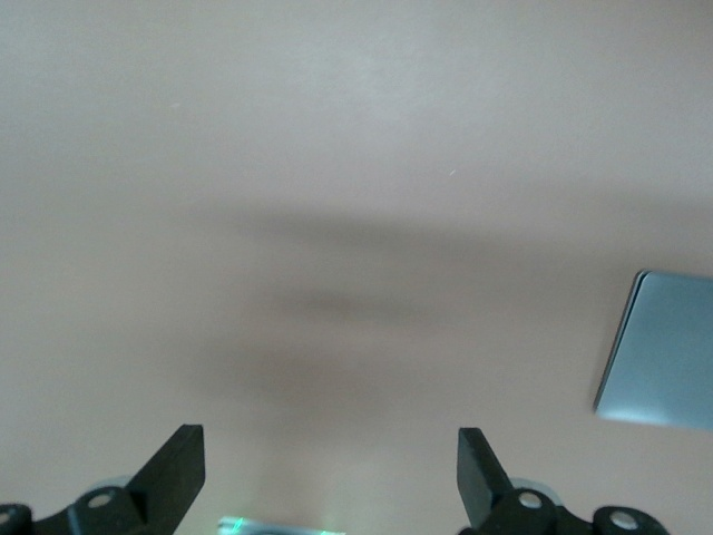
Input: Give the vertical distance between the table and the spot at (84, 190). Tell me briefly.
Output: The spot at (84, 190) is 0.0 cm above the table.
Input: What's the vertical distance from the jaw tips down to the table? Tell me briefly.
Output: The tool tip's height over the table is 38.2 cm.
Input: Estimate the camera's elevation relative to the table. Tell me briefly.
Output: The lens's height over the table is 52.1 cm.
